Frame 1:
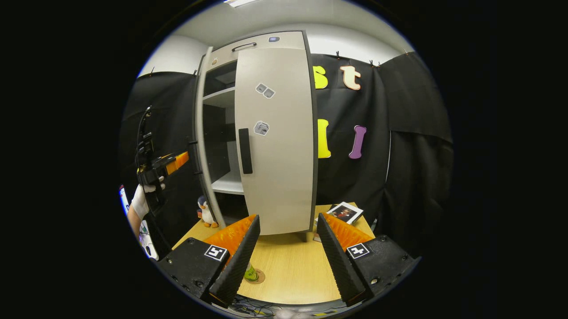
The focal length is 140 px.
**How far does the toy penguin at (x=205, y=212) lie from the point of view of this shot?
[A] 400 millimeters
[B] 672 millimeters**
B

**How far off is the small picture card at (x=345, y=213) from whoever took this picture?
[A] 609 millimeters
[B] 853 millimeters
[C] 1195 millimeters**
A

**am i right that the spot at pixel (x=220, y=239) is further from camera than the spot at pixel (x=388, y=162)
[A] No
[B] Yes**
A

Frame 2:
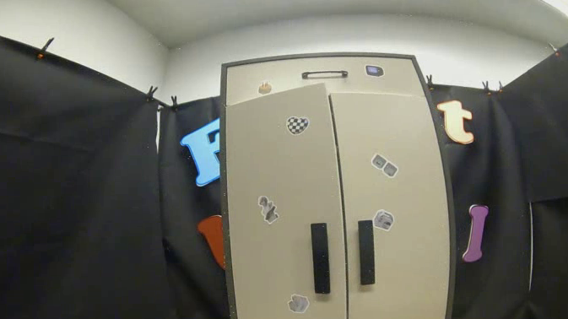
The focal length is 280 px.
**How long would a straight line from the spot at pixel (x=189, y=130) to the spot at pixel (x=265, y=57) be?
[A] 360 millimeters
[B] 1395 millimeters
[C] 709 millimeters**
C

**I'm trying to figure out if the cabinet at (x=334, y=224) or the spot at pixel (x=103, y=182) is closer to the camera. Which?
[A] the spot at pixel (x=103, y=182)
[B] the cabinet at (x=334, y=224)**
B

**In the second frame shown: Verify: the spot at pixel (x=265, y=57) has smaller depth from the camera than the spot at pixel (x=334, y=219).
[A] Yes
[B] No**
B

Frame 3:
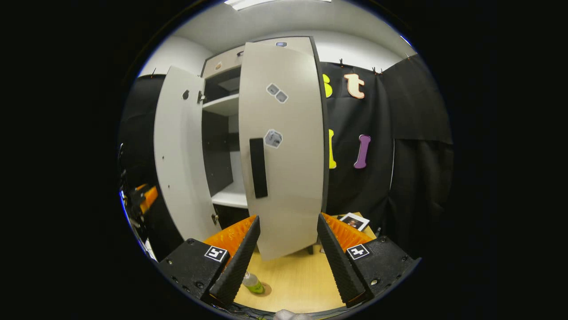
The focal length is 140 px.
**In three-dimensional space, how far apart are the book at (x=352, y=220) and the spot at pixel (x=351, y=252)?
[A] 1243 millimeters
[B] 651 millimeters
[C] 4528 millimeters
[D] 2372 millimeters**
B

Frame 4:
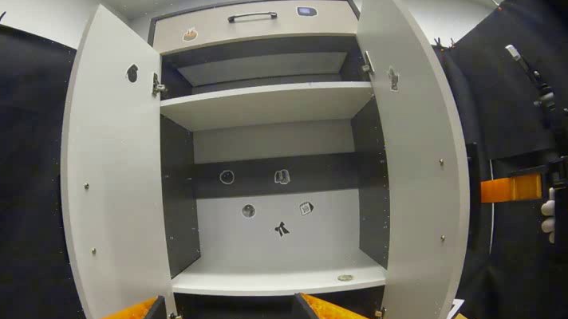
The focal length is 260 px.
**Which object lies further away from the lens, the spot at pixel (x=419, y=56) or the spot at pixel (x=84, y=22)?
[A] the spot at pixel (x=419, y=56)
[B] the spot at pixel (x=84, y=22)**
B

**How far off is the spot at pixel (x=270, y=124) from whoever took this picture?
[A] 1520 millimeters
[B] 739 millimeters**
B

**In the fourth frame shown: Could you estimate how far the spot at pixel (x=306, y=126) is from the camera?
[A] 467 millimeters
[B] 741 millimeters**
B

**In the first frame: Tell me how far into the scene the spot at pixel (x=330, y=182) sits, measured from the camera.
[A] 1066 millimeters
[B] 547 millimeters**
A

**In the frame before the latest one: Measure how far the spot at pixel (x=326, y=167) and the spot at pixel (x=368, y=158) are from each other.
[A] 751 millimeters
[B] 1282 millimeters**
A

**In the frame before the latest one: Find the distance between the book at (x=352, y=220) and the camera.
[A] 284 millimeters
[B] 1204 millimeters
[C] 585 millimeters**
C

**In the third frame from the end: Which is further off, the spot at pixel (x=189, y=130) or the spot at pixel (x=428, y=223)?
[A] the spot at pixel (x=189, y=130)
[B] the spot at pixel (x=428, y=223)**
A

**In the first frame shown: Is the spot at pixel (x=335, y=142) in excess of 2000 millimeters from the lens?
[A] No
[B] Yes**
A

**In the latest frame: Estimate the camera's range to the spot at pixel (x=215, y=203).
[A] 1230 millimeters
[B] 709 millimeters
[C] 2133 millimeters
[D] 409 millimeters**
B

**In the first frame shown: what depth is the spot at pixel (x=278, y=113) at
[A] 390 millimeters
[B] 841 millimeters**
A

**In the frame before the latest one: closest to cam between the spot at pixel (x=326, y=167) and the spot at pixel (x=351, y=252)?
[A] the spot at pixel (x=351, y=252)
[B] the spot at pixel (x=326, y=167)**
A

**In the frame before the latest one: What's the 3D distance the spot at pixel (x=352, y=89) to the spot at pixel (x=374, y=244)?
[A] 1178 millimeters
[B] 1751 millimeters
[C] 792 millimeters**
A

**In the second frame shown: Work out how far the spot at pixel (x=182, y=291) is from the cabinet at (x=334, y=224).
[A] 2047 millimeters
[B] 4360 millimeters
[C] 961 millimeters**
C

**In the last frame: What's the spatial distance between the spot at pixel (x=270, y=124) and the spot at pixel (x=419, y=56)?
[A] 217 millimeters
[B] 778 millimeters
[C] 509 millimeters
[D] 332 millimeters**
C

